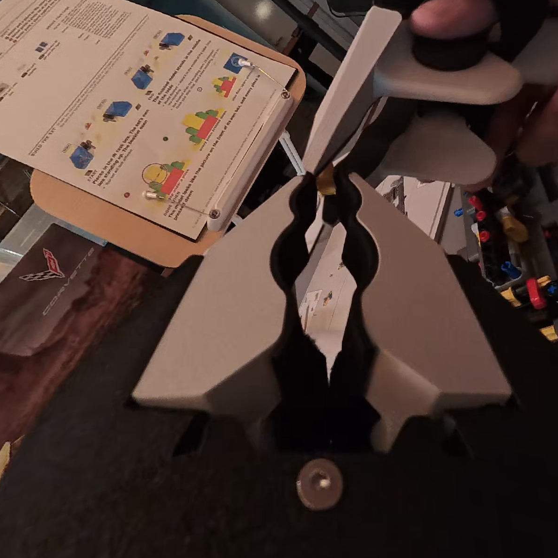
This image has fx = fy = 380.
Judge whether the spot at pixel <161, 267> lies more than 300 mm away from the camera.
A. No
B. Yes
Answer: B
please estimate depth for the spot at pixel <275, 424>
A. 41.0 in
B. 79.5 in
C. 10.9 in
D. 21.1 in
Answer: C
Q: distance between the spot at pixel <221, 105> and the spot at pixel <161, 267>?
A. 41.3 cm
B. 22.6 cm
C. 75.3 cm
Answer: B
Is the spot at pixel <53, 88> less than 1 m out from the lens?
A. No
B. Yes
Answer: B
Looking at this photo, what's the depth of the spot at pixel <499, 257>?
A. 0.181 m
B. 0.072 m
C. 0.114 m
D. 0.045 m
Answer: A
